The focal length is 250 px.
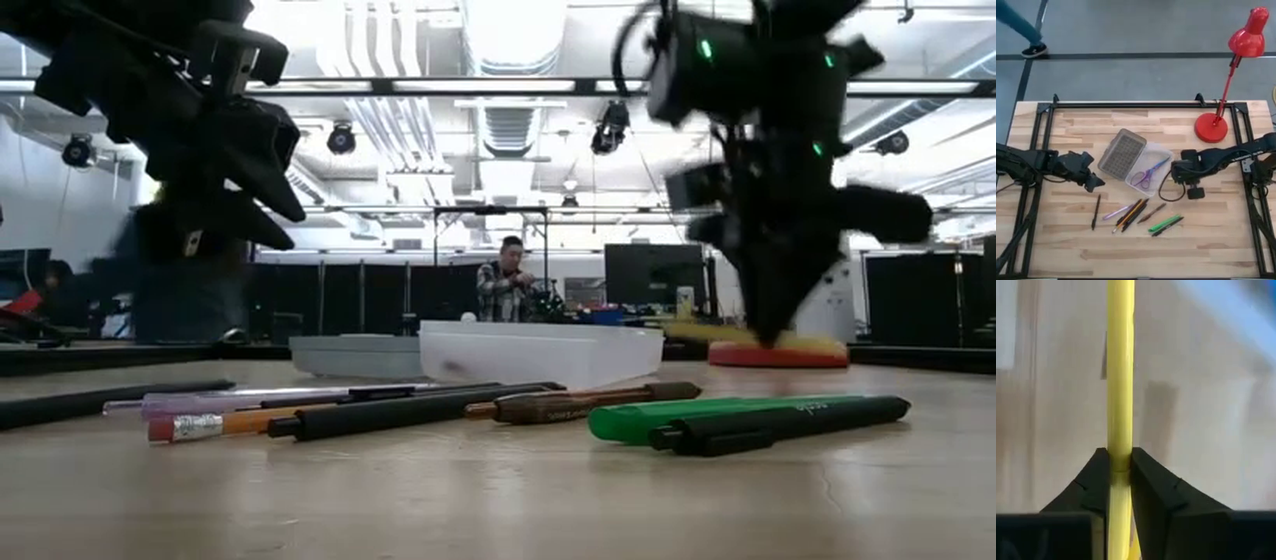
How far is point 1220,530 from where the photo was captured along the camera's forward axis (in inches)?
1.80

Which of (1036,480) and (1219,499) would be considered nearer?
(1036,480)

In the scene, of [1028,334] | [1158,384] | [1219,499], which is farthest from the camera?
[1219,499]

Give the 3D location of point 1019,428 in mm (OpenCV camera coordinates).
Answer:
(-61, 5, 126)

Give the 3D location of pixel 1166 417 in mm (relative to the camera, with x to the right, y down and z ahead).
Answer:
(16, -1, 147)

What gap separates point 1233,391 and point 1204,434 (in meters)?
0.030

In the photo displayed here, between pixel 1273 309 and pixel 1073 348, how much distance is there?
0.112 metres

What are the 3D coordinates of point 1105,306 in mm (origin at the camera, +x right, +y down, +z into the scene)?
(-15, -56, 125)

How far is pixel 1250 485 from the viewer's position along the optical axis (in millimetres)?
174

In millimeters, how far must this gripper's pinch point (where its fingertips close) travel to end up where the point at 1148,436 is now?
40

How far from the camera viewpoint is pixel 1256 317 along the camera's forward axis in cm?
14.7

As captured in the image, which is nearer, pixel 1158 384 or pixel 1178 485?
pixel 1178 485

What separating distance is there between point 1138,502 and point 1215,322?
104 millimetres

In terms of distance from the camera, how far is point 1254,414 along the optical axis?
0.163 meters

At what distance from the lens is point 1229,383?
153 mm

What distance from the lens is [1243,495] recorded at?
175 millimetres

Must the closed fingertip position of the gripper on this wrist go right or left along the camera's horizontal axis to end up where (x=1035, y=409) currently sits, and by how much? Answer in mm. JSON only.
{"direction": "left", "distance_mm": 48}

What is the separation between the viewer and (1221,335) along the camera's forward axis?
0.145m

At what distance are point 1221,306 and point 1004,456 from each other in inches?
5.52

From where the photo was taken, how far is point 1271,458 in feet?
0.570

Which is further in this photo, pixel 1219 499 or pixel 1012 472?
pixel 1219 499

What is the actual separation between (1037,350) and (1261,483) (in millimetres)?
160

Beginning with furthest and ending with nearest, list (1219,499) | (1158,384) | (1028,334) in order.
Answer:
1. (1219,499)
2. (1158,384)
3. (1028,334)

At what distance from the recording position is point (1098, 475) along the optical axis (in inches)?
3.03

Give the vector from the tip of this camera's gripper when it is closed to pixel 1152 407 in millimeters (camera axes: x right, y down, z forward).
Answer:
(13, -26, 34)

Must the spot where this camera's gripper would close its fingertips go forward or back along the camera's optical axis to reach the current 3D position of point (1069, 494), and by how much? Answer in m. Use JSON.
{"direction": "back", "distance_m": 0.046}

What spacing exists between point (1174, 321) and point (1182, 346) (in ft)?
0.046
